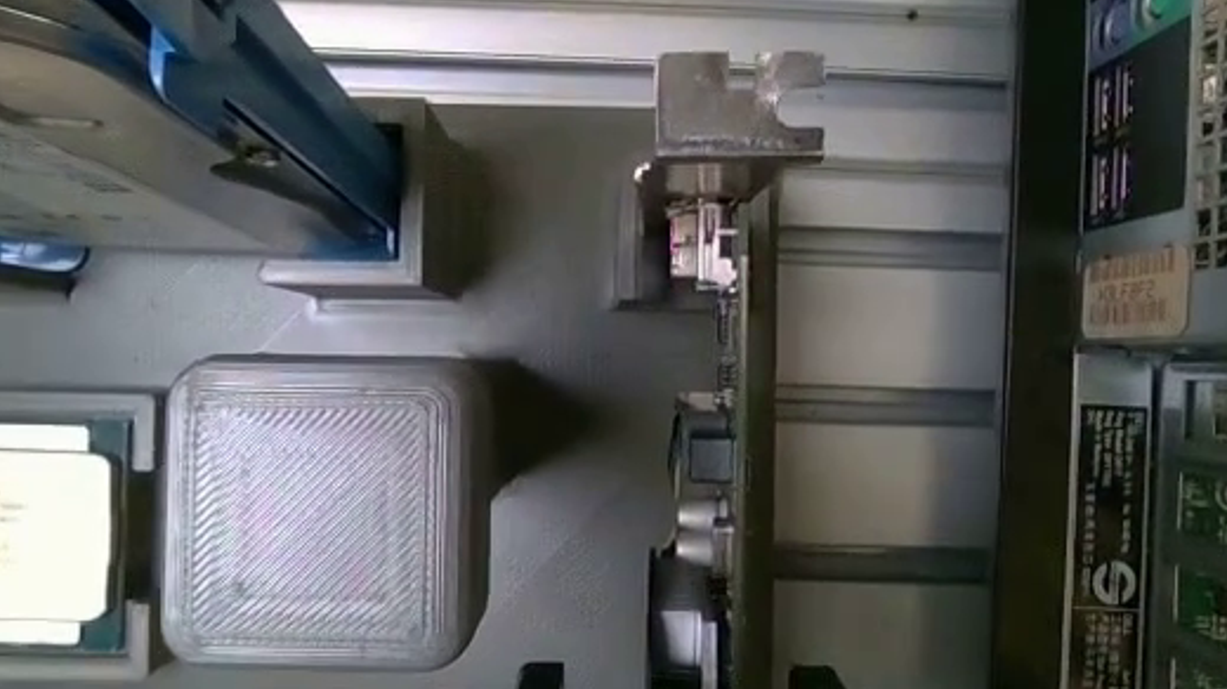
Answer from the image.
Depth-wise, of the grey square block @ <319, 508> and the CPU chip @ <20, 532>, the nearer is the grey square block.
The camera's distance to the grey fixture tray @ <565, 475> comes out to 8.7 in.
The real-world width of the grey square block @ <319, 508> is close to 1.1 in.
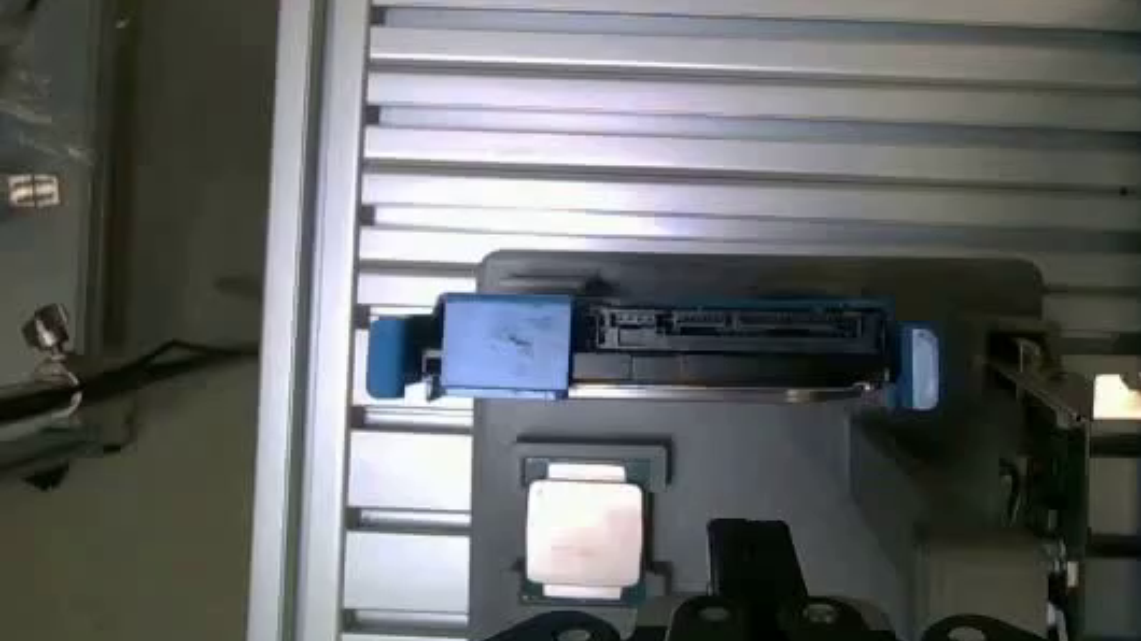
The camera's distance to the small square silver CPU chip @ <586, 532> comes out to 12.0 in.
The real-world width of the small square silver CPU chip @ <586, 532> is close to 1.7 in.
